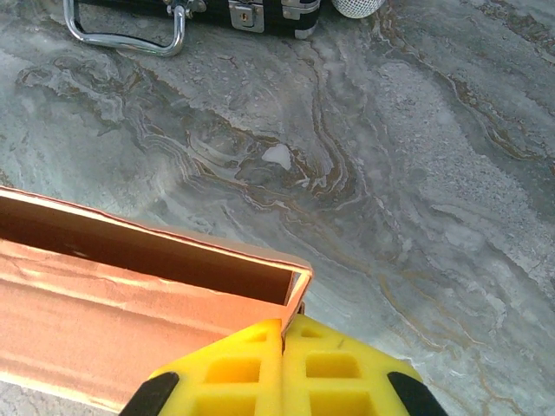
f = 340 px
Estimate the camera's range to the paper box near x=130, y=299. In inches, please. About 3.9 in from the camera.
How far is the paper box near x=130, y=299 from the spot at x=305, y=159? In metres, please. Best guess: 0.166 m.
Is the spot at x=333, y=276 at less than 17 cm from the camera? no
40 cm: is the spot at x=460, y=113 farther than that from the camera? no
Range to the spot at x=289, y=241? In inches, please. I'd estimate 8.5 in.
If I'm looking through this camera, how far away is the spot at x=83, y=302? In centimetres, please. Roughly 9.9 cm from the viewpoint.
